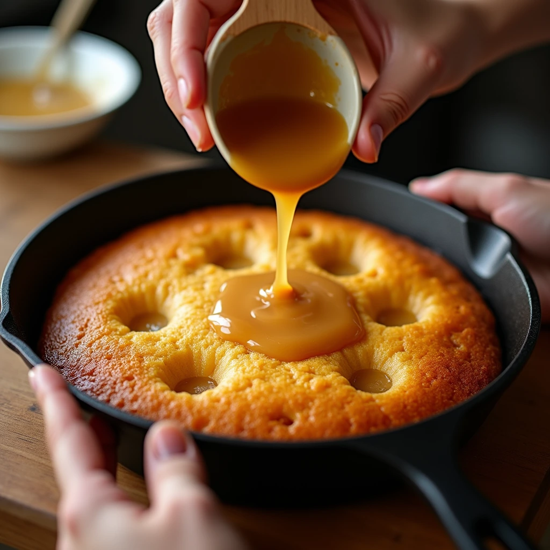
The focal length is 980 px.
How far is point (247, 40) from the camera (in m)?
0.436
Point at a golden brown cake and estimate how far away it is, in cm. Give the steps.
Location: (254, 378)
Opposite edges: (46, 318), (495, 338)
Size in pixels = √((495 - 46)² + (338 - 318)²) = 449 px
Real size ≈ 21.5 cm
Distance from the camera = focal length · real size / size in pixels = 980 · 21.5 / 449 = 46.9 cm
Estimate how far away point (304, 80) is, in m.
0.454
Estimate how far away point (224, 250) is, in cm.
54.7
